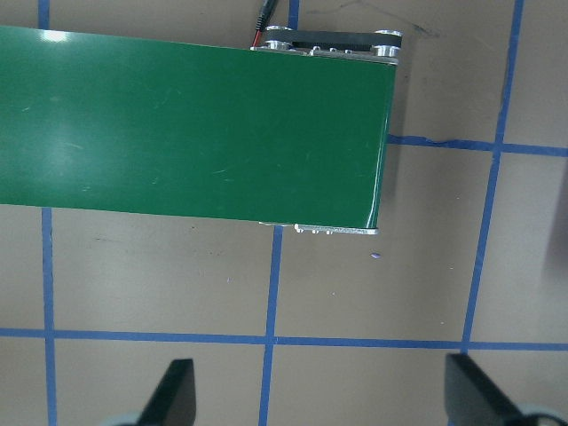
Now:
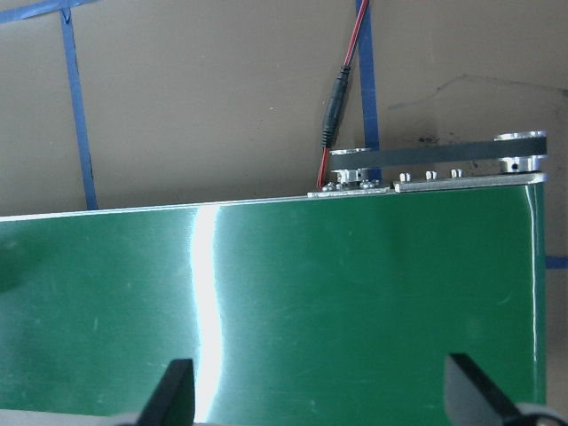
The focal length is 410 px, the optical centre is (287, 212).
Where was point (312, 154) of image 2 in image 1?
[247, 35]
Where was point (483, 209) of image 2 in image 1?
[360, 76]
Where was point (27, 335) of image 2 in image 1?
out of view
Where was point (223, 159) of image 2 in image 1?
[174, 23]
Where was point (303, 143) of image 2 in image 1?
[241, 24]
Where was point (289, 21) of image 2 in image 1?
out of view
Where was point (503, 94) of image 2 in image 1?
[380, 20]
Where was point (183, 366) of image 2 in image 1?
on the gripper
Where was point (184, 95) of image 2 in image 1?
out of view
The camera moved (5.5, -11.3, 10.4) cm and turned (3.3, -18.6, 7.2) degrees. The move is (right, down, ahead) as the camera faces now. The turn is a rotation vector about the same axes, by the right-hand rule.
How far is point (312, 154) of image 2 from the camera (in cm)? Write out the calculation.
Same point in image 1: (247, 35)
Lens distortion: small
With the camera's turn undone = (247, 35) rotated by (-3.3, 18.6, -7.2) degrees = (360, 58)
Disparity in y = 58 - 154 = -96 px
Pixels from centre = 58 - 212 = -154 px
Depth = (focal length * move down - pixels from centre * move ahead) / disparity = (410 * (-11.3) - (-154) * 10.4) / (-96) = (-4633 - (-1601.6)) / (-96) = -3031.4 / (-96) = 31.6 cm
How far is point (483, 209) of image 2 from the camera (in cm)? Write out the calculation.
Same point in image 1: (360, 76)
Lens distortion: small
With the camera's turn undone = (360, 76) rotated by (-3.3, 18.6, -7.2) degrees = (489, 71)
Disparity in y = 71 - 209 = -138 px
Pixels from centre = 71 - 212 = -141 px
Depth = (focal length * move down - pixels from centre * move ahead) / disparity = (410 * (-11.3) - (-141) * 10.4) / (-138) = (-4633 - (-1466.4)) / (-138) = -3166.6 / (-138) = 22.9 cm
